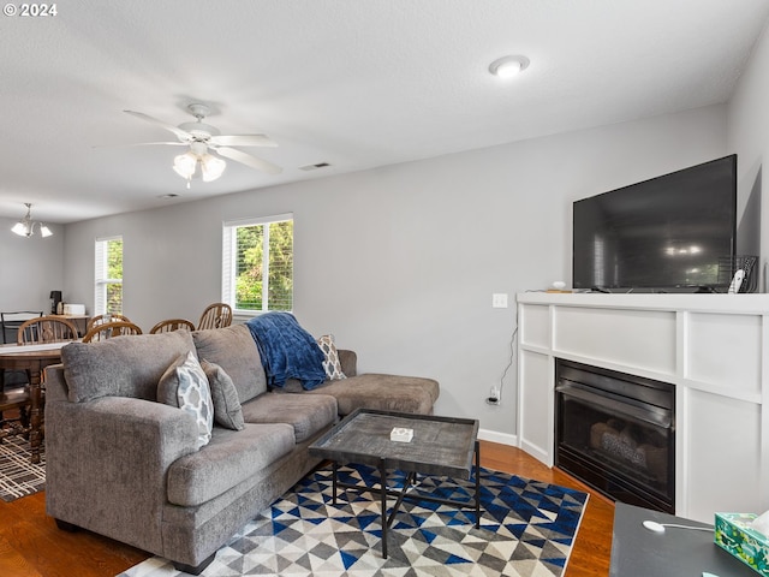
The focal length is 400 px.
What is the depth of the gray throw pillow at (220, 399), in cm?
220.5
